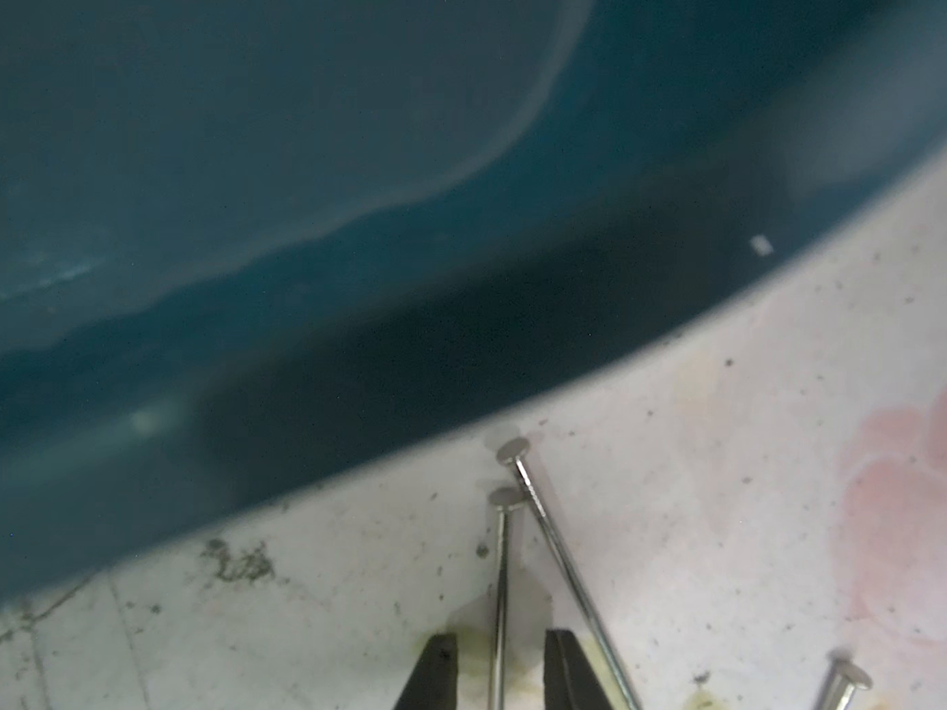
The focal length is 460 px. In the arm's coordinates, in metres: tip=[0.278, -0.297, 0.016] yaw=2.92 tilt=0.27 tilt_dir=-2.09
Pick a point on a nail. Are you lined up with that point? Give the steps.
Nail: pixel (512, 453)
Going straight down, the gripper lands at: (502, 646)
Error right in the image ≈ 0.002 m
Error up in the image ≈ 0.041 m
Image right, in the arm's axes = (cos(yaw), sin(yaw)) = (cos(2.92), sin(2.92)) = (-0.976, 0.220)
Image up, in the arm's axes = (-sin(yaw), cos(yaw)) = (-0.220, -0.976)
Move = error right · image right + error up · image up = 0.002 · (-0.976, 0.220) + 0.041 · (-0.220, -0.976) = (-0.011, -0.040) m
New position = tip + move = (0.278, -0.297) + (-0.011, -0.040) = (0.267, -0.337) m
Distance to move = √((-0.011)² + (-0.040)²) = 0.041 m
Lined up (within 0.02 m)? 0.041 ≥ 0.02, so no
